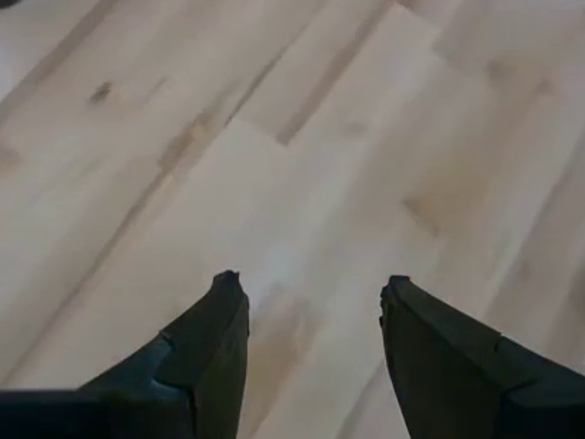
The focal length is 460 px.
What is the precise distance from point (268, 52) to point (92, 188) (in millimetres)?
159

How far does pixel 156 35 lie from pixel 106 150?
9.4 cm

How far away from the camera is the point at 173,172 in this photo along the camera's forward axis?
12.26 inches

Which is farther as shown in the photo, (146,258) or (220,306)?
(146,258)

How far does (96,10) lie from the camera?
32.7 cm

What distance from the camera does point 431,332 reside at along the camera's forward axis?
7.8 centimetres

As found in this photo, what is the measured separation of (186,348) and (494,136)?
342 millimetres

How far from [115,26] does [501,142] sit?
29.8 cm

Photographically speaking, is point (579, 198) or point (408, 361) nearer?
point (408, 361)

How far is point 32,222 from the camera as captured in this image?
29.0cm

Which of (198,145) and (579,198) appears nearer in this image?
(198,145)

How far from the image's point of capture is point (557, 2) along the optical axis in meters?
0.392

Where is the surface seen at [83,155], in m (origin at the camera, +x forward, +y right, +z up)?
(0.304, -0.140, 0.043)

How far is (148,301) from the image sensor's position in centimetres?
29.2

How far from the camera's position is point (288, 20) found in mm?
349

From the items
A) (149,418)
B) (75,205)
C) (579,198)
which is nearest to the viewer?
(149,418)

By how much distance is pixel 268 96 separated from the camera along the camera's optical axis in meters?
0.334

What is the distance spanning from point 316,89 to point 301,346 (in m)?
0.183

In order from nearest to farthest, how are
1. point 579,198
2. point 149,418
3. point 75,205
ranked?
point 149,418 → point 75,205 → point 579,198

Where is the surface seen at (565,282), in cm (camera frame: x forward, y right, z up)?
(33.9, 19.6, -4.5)

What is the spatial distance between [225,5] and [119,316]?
0.237 metres

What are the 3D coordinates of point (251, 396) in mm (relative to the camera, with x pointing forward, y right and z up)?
(290, -26, -111)

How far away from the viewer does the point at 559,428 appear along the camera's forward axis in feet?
0.165
